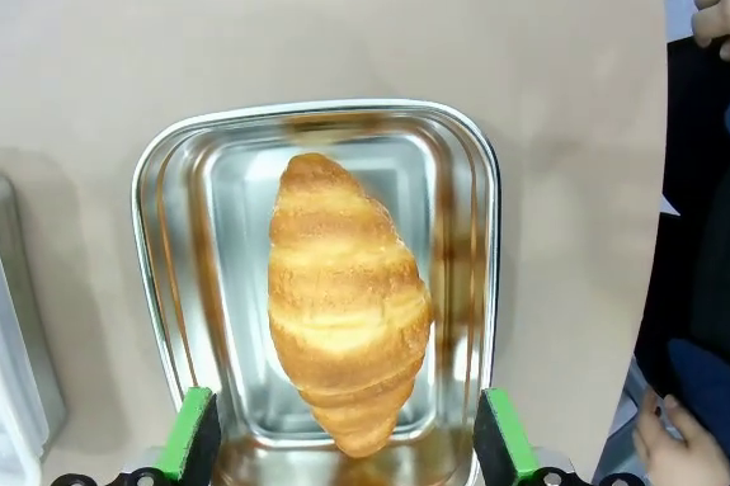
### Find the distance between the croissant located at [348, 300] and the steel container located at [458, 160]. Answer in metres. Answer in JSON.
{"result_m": 0.067}

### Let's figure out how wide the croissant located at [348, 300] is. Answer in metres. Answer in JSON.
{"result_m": 0.066}

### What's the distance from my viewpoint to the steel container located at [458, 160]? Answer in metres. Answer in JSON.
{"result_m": 0.167}

